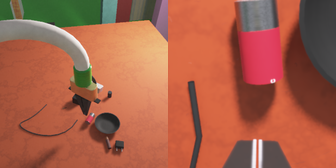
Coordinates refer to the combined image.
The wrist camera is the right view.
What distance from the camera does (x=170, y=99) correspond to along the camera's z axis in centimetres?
18.7

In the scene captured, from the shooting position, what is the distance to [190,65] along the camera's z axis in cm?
17.8

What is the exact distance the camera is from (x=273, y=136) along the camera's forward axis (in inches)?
7.70

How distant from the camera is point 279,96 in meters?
0.184

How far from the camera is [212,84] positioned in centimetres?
18.2

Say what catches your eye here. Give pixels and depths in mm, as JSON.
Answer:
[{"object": "battery", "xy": [259, 39], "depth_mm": 144}]

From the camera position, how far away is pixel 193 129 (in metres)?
0.195

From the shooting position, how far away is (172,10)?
0.541 feet
